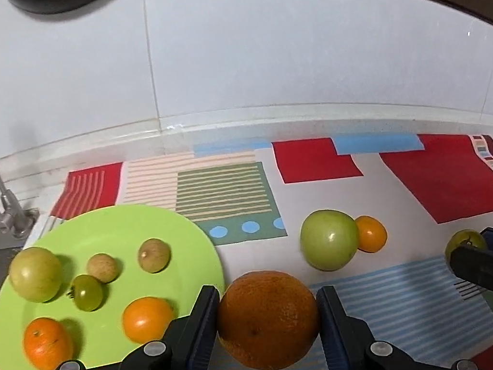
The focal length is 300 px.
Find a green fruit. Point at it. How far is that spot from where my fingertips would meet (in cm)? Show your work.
Where the fingertips would meet: at (266, 295), depth ≈ 13.1 cm
Green fruit: at (328, 233), depth ≈ 22.4 cm
Ahead = object depth − fingertip depth = 22.4 − 13.1 = 9.3 cm
Right of the fingertips ≈ 4.7 cm
Down from the fingertips ≈ -2.3 cm
Distance = √(ahead² + right² + down²) = √(9.3² + 4.7² + (-2.3)²) = 10.7 cm
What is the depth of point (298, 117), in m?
0.403
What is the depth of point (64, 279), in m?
0.226
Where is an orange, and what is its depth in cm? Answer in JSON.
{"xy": [146, 317], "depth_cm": 17.7}
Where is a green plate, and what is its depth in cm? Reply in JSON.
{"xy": [117, 231], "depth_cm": 26.9}
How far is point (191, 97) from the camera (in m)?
0.360
